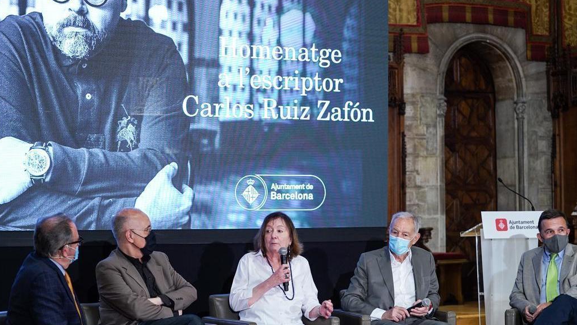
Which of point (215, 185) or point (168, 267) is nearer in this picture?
point (168, 267)

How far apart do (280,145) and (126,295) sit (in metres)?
1.88

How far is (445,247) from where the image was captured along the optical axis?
983 cm

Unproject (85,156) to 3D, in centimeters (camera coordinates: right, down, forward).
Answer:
(-133, -4, 524)

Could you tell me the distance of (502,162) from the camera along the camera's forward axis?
33.7ft

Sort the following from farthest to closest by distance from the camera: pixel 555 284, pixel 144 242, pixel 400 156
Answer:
pixel 400 156, pixel 555 284, pixel 144 242

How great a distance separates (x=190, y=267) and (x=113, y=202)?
688 millimetres

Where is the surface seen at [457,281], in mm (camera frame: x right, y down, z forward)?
(1838, 1298, 8801)

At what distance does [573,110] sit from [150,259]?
687 centimetres

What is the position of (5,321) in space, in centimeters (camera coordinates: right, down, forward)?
(-139, 78, 393)

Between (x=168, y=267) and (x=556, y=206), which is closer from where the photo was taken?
(x=168, y=267)

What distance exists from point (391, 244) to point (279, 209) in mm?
1032

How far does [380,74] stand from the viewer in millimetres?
6100

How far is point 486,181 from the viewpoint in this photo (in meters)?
10.3

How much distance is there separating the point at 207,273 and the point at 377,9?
236 centimetres

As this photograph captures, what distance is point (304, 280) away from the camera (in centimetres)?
486

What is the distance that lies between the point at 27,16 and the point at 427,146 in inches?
220

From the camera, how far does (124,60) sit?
5.37m

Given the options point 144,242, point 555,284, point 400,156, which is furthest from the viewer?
point 400,156

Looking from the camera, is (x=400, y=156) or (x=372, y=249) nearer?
(x=372, y=249)

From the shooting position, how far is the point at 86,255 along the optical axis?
5233 millimetres

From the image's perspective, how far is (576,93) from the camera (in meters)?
9.73

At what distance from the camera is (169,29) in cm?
547
